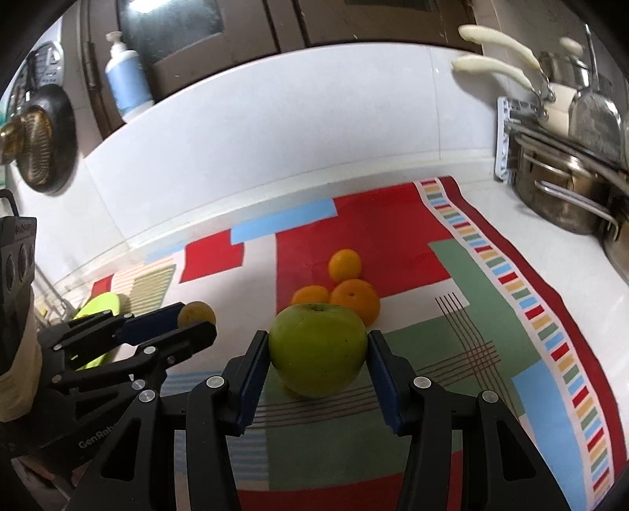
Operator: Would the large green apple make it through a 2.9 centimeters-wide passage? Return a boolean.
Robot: false
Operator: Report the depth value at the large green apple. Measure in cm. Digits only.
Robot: 9.8
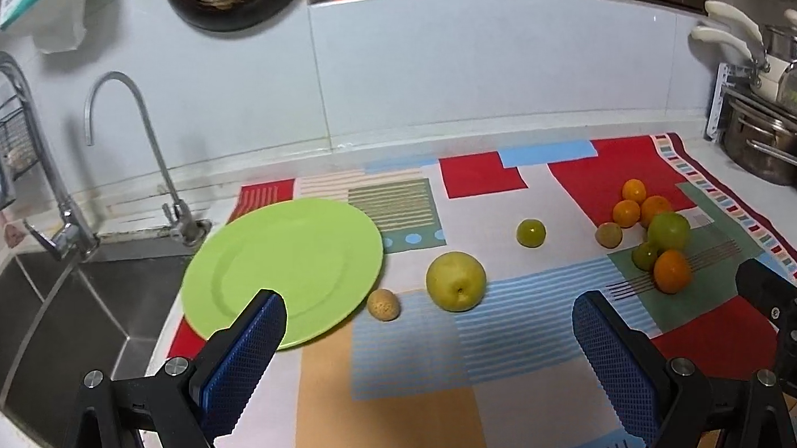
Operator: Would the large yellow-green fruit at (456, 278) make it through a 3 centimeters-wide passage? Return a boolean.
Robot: false
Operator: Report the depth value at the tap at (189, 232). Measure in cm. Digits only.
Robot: 40.3
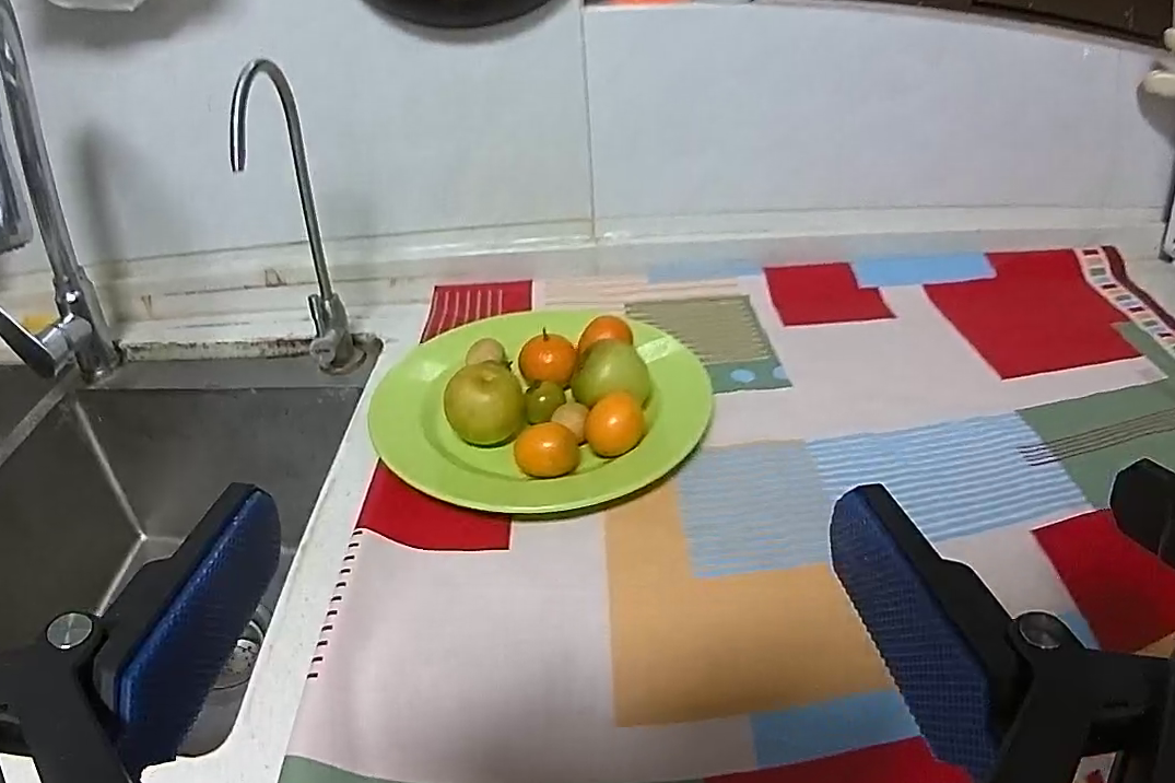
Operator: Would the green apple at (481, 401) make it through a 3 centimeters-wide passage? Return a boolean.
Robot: false
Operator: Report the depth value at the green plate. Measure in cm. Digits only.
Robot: 41.6
